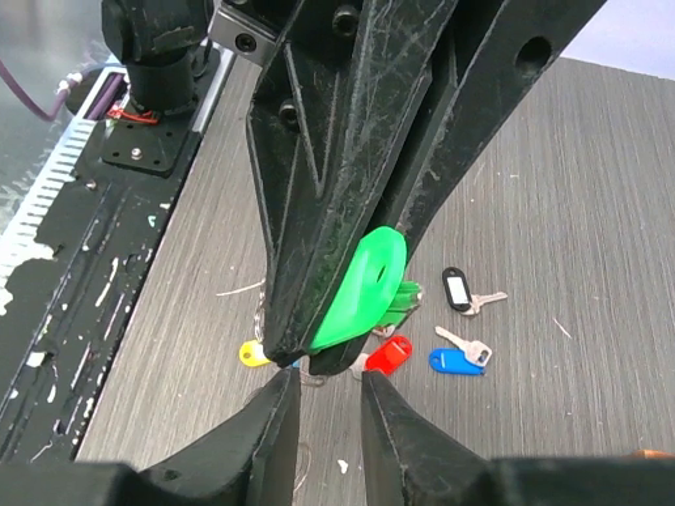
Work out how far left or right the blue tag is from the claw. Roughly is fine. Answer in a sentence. Taken left-right from the claw, the blue tag is located 9 cm right.
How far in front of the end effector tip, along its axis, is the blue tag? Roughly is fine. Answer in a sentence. In the gripper's forward direction, the gap from the tips to the blue tag measures 17 cm.
